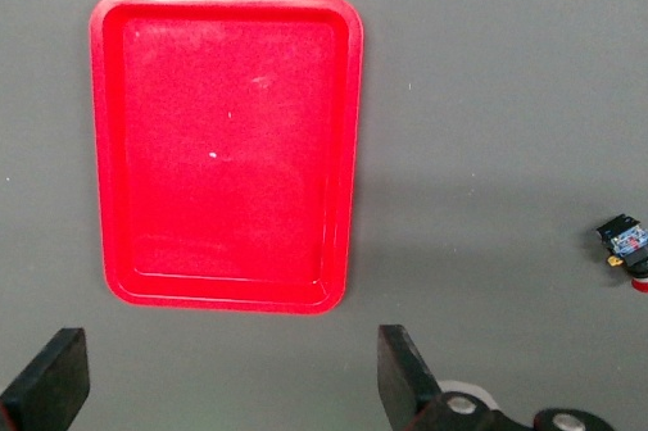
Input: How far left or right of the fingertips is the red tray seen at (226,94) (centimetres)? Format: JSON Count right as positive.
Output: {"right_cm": -3.1}
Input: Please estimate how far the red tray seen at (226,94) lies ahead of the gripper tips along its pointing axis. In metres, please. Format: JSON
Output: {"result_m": 0.362}
